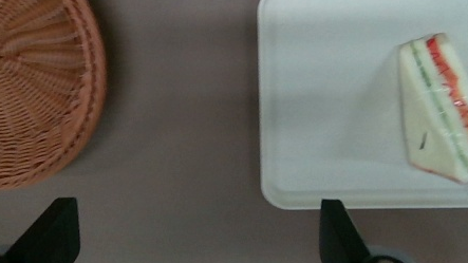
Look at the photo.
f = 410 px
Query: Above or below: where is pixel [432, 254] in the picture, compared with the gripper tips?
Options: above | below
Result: below
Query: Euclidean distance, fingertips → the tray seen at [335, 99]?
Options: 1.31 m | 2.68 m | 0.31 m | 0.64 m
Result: 0.31 m
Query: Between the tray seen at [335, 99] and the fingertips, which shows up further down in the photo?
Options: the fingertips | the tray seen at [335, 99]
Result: the fingertips
